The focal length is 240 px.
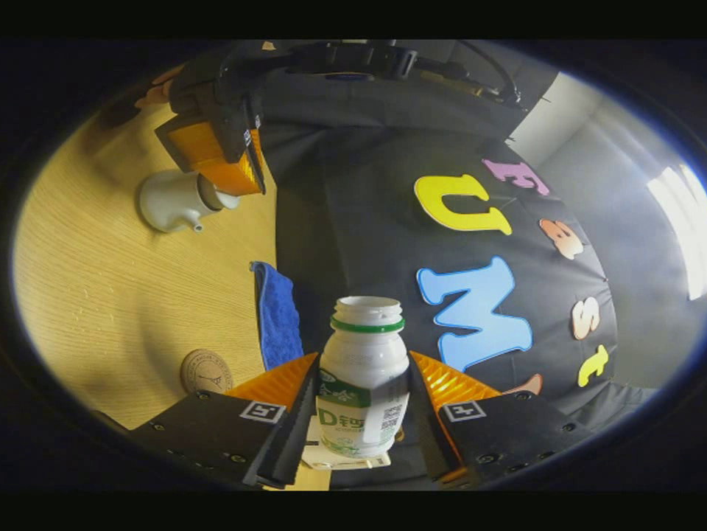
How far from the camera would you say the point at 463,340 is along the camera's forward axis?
492mm

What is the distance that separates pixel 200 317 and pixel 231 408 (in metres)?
0.20

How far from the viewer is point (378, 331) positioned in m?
0.12

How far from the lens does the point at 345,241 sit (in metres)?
0.67

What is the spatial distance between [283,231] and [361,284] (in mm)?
286

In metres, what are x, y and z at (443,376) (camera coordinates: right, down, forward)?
(0.046, 0.062, 0.104)

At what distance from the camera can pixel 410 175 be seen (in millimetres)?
791

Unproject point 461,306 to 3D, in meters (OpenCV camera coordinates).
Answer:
(0.259, 0.106, 0.533)

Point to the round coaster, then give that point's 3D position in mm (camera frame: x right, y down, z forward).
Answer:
(205, 371), at (-154, 119, 192)

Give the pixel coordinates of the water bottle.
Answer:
(362, 376)

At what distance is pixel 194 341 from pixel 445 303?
0.51 m

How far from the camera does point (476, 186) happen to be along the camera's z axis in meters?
0.77

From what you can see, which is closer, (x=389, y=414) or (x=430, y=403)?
(x=430, y=403)

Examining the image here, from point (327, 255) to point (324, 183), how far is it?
30.2 cm

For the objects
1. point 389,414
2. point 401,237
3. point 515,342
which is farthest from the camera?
point 401,237

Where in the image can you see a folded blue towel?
(276, 316)

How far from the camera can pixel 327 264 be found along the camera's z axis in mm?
635

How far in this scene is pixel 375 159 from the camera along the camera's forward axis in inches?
31.88

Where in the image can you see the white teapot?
(174, 200)

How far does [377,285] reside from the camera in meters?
0.59

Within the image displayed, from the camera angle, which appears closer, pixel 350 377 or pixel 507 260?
pixel 350 377
